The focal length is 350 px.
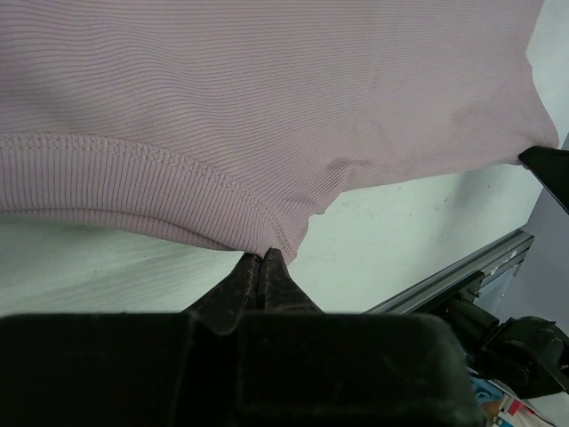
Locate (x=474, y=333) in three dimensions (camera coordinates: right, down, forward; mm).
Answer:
(254, 150, 446)

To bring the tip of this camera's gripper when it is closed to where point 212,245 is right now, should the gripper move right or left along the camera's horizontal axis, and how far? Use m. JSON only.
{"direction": "left", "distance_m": 0.020}

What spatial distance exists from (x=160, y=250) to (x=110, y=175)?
0.07m

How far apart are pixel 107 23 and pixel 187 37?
31 millimetres

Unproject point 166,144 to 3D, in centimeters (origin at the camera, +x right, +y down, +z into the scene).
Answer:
(-4.7, -3.0, 14.6)

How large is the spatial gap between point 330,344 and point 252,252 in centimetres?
10.3

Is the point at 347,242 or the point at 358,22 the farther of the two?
the point at 347,242

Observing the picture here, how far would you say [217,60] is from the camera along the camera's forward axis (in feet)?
0.50

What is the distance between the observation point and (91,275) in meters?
0.16

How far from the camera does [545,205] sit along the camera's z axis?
0.62 metres

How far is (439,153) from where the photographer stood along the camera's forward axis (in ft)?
0.94

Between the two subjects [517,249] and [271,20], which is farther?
[517,249]

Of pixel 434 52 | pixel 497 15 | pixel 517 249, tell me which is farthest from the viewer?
pixel 517 249

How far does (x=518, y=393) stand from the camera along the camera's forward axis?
1.334 ft

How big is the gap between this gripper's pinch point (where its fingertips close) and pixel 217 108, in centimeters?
7.2

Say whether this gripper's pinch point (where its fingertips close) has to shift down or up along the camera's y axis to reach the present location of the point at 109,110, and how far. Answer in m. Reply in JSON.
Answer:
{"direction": "up", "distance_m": 0.057}

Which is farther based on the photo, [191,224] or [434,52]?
[434,52]

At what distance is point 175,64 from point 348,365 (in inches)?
5.65

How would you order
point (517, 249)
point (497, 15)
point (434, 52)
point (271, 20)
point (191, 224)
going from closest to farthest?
point (191, 224), point (271, 20), point (434, 52), point (497, 15), point (517, 249)

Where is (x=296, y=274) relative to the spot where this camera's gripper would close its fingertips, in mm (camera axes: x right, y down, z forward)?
(19, 25, 105)

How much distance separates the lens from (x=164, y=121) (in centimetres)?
14.3

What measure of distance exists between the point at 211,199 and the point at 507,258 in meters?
0.64

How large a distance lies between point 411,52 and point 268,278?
20.0 cm

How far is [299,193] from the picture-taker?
20.5 centimetres

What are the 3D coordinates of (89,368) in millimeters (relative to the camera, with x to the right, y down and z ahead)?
(-17, 14, 32)

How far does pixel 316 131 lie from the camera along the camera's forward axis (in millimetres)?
204

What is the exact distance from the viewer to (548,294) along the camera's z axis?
652 mm
